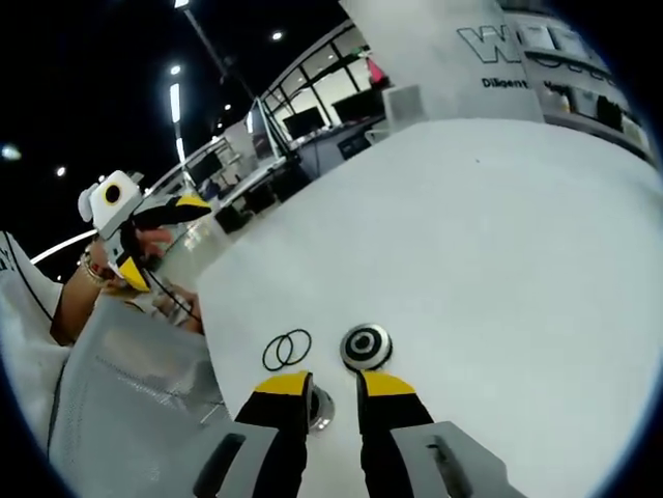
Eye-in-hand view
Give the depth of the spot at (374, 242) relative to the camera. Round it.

0.30 m

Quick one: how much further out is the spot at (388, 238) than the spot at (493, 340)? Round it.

0.16 m

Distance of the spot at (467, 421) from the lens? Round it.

0.10 m

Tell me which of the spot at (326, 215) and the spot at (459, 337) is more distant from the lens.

the spot at (326, 215)

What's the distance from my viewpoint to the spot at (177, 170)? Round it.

3.84 m

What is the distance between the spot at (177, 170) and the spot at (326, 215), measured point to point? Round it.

5.43 m

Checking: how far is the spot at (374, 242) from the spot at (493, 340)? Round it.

0.20 m

